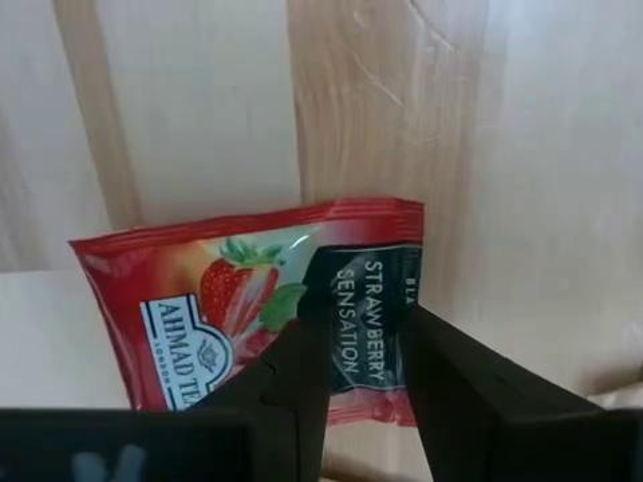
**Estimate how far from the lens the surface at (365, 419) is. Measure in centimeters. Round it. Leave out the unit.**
11

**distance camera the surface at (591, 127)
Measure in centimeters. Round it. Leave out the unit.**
9

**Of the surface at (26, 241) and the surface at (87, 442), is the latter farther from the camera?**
no

